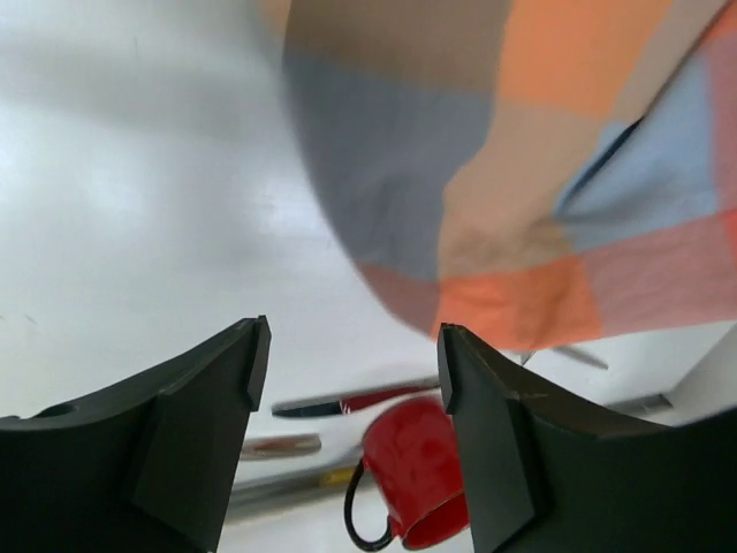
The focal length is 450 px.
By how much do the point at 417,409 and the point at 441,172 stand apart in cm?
20.9

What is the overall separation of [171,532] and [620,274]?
0.272m

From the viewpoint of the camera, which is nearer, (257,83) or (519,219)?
(257,83)

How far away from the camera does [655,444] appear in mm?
43

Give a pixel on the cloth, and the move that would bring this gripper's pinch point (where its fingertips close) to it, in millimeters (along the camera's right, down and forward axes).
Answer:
[507, 173], offset (84, -77, 104)

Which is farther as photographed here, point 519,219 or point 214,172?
point 519,219

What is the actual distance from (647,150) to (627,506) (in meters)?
0.282

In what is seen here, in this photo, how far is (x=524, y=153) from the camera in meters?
0.249

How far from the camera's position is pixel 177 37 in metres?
0.151

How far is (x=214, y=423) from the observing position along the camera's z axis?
0.108 metres

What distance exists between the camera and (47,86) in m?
0.148

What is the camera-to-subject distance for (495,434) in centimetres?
9.0

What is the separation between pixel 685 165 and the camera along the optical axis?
277 mm

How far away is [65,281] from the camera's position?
0.626ft

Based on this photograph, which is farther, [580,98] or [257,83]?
[580,98]

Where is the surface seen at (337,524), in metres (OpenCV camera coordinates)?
(-0.031, 0.247, 0.456)

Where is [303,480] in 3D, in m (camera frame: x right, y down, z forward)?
(-0.056, 0.171, 0.386)

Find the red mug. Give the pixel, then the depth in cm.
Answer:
(420, 484), 32.6 cm

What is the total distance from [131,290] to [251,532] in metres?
0.288
